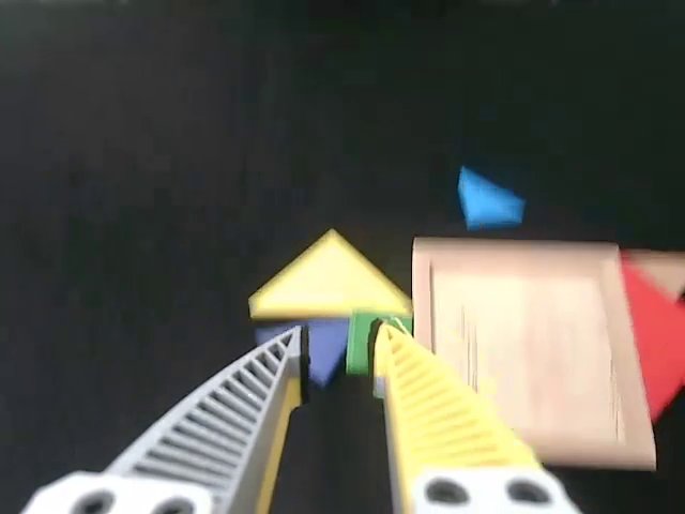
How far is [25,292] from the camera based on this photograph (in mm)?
290

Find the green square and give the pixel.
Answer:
(362, 334)

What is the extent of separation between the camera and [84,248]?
0.30 meters

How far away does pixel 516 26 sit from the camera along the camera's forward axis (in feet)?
1.09

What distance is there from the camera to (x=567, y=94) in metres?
0.31

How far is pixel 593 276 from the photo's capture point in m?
0.27

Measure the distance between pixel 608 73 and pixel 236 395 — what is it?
1.083ft

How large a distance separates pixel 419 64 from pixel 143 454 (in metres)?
0.31

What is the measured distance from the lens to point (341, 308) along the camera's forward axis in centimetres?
27.4

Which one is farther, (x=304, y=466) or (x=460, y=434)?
(x=304, y=466)

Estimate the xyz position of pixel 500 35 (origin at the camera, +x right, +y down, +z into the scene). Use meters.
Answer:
(0.115, -0.145, 0.331)

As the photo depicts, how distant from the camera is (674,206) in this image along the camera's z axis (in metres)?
0.29

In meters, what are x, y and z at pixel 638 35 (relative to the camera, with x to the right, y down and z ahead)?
(0.206, -0.144, 0.325)

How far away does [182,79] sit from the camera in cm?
33.3

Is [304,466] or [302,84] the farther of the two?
[302,84]

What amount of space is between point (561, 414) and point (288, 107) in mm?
242

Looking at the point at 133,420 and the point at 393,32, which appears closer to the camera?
the point at 133,420

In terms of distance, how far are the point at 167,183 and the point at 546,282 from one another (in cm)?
23.4
